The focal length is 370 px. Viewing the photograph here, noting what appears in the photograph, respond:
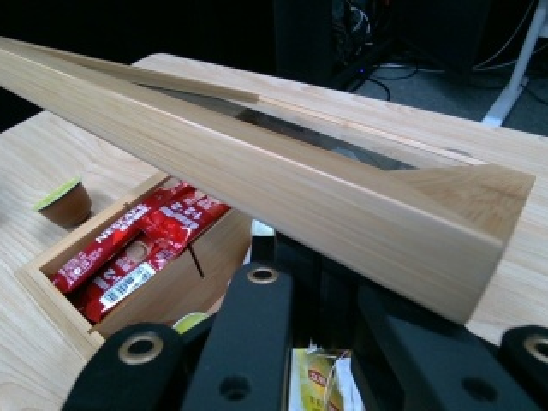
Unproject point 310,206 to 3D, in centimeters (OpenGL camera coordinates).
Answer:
(0.7, 0.0, -7.0)

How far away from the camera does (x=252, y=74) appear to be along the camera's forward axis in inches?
22.17

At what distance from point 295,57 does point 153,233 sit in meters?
1.504

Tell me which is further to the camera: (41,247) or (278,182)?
(41,247)

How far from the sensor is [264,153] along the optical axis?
0.074 meters

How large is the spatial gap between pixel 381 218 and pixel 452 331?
21 mm

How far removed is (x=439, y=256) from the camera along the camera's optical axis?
59 mm

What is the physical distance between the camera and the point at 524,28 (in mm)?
1596

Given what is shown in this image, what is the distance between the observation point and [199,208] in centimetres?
24.2

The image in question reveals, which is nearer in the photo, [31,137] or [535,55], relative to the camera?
[31,137]

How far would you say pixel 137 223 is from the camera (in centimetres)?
24.6

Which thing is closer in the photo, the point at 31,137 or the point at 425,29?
the point at 31,137

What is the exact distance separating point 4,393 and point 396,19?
204.5 centimetres

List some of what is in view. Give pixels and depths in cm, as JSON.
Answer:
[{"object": "yellow-green tea packet", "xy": [322, 377], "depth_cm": 16.7}]

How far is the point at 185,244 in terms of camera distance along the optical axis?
0.224 meters

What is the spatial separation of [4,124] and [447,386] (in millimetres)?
1165

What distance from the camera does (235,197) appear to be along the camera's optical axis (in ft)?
0.262

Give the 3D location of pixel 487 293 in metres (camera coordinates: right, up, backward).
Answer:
(0.152, -0.063, -0.264)
